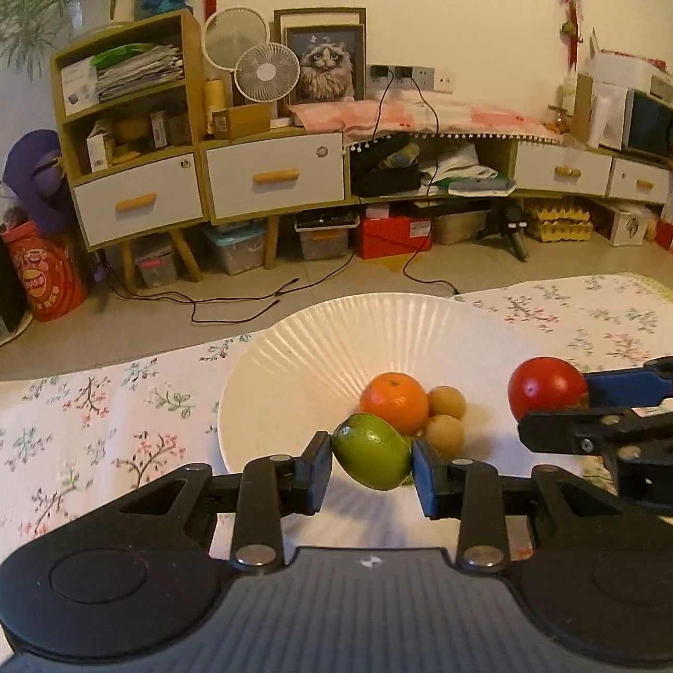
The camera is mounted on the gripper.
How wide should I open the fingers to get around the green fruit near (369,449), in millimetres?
~32mm
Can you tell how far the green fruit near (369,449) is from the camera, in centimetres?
~13.9cm
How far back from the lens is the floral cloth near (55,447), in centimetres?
~21.7cm
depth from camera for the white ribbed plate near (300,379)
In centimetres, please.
~24.4cm
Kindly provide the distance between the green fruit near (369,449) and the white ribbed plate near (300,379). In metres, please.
~0.115m
